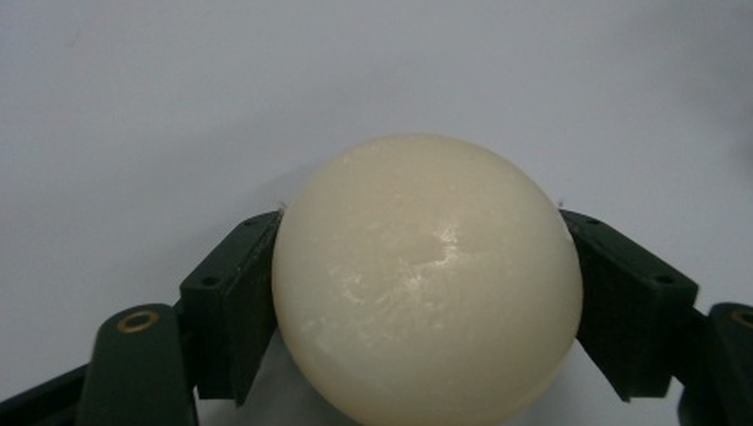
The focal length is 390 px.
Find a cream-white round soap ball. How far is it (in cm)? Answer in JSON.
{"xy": [427, 288], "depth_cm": 6.7}
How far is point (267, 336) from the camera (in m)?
0.080
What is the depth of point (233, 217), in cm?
11.3
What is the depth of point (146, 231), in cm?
10.8
